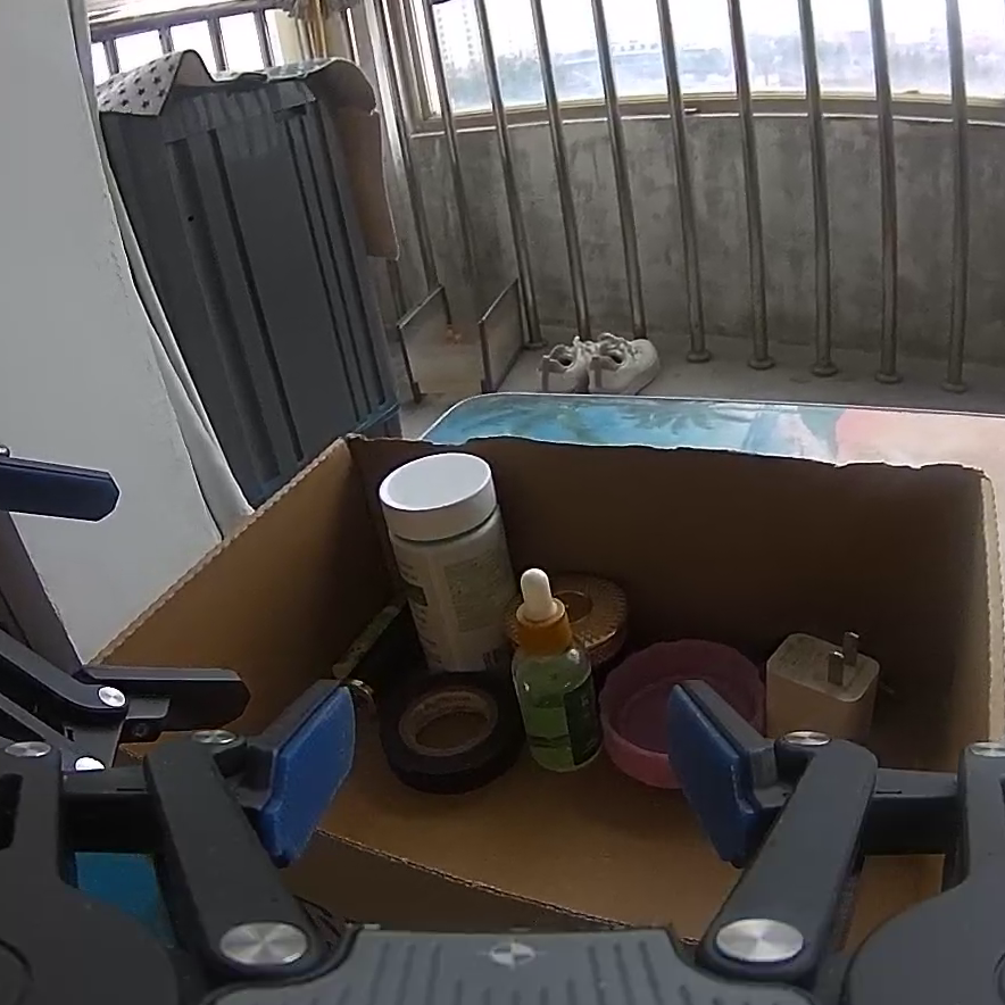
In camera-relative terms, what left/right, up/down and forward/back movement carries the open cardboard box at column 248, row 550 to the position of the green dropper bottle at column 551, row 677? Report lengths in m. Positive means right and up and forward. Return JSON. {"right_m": 0.12, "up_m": -0.04, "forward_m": -0.03}
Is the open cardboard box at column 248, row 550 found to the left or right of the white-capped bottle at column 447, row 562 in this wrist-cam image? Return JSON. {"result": "left"}
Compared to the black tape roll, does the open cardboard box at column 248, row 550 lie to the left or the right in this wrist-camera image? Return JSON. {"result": "left"}
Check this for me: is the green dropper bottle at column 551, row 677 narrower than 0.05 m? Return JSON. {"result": true}
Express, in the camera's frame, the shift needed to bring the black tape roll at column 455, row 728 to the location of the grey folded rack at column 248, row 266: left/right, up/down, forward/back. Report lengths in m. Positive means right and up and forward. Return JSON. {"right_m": -0.38, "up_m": 0.44, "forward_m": 0.88}
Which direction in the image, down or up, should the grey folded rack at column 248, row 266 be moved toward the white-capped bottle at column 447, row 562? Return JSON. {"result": "down"}
